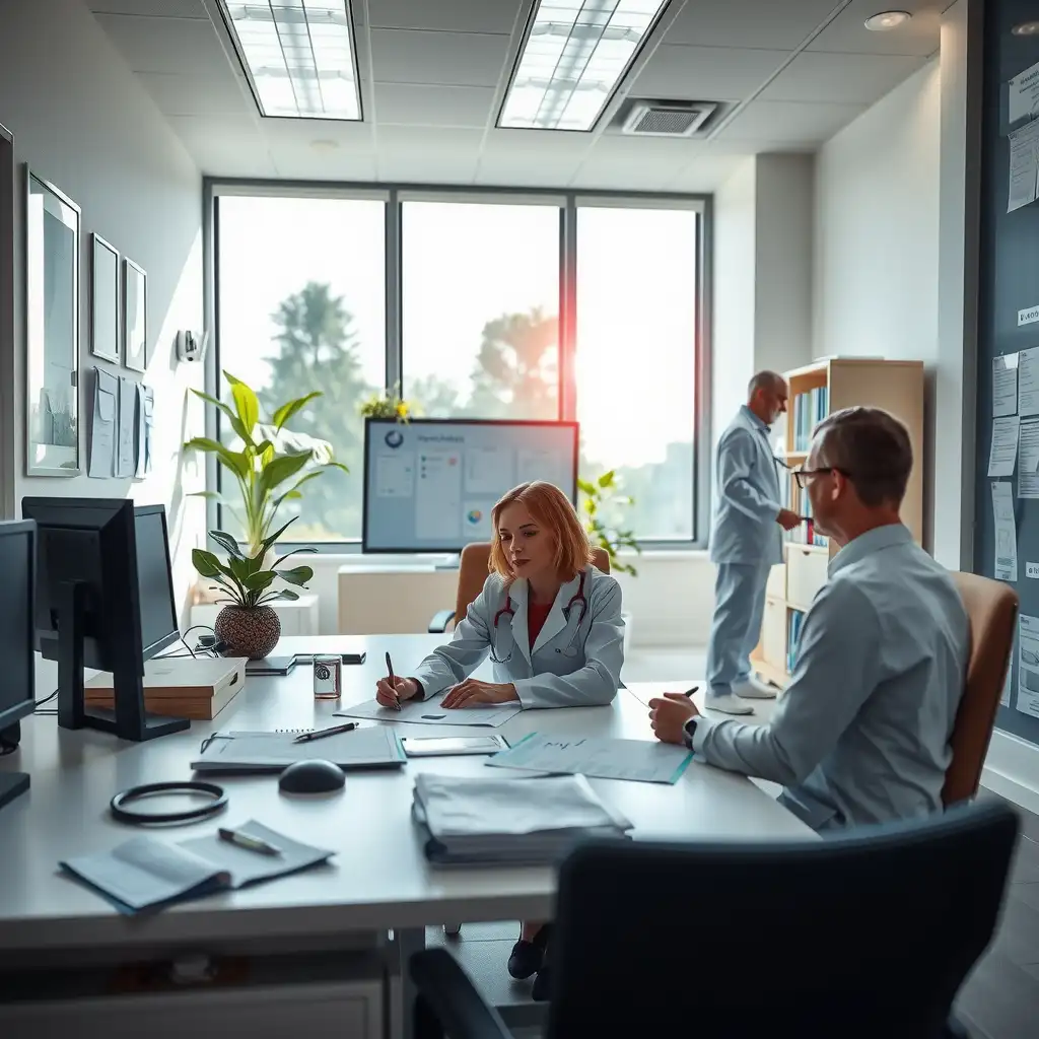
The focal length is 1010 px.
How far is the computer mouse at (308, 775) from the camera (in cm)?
140.8
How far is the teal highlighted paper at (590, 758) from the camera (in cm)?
154.9
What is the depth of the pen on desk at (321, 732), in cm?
167.4
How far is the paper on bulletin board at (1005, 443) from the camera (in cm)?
347.9
